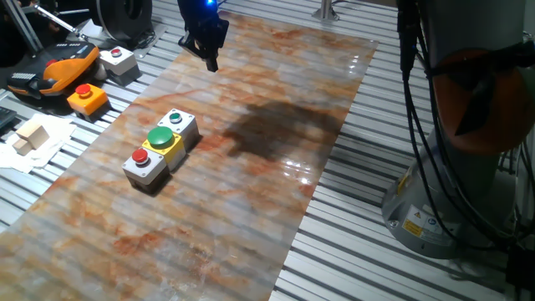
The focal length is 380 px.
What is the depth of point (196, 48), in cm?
77.2
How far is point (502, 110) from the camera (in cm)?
47.1
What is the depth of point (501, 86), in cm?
46.3
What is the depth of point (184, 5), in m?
0.726
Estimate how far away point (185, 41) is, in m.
0.756
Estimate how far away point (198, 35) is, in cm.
76.7
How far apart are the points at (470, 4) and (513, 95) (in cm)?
12.1
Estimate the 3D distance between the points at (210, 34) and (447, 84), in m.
0.481
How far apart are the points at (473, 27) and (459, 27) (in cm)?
1.6
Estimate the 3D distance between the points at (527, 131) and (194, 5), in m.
0.576
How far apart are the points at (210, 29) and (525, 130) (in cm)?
57.9
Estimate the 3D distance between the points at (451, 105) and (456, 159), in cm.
8.8
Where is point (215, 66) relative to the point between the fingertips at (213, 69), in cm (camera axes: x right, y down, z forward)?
0.5, -0.6, -0.6
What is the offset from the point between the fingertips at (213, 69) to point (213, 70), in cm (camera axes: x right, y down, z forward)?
0.2, 0.5, -1.4
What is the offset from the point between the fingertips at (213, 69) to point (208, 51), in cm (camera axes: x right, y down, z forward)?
-0.4, -2.8, -4.7
